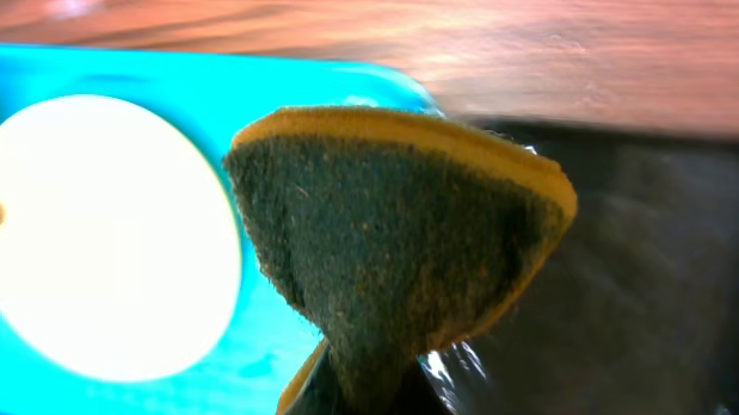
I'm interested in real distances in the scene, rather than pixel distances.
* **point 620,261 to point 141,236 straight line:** 297 millimeters
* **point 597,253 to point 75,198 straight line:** 334 millimeters
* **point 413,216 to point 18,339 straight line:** 385 millimeters
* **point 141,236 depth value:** 260 millimeters
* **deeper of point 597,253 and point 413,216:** Point 597,253
